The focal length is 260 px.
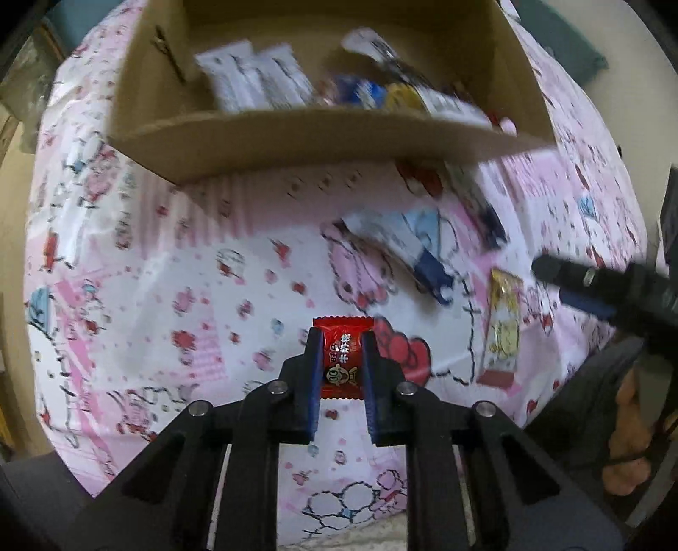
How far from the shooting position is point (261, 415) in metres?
0.063

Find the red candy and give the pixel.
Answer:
[341, 360]

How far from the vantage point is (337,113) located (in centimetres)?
10.0

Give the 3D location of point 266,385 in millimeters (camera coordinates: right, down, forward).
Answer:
(-24, 37, 77)

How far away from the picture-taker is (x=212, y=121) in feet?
0.278

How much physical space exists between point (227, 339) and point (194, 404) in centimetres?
8.4

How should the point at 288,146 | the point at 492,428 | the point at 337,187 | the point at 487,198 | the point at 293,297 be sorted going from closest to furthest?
the point at 492,428 → the point at 288,146 → the point at 293,297 → the point at 337,187 → the point at 487,198

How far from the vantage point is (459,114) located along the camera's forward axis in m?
0.157

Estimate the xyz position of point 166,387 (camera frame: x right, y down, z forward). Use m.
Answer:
(-0.110, 0.073, 0.127)

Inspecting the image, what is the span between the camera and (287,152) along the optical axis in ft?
0.481

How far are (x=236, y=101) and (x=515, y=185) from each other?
0.269 m

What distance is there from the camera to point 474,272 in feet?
0.626

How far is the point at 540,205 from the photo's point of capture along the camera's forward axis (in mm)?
219

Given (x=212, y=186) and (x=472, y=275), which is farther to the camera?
(x=472, y=275)

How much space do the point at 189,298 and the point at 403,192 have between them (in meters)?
0.172

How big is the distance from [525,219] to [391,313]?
0.583ft

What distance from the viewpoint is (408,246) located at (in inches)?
6.84

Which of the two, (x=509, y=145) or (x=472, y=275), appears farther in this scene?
(x=472, y=275)
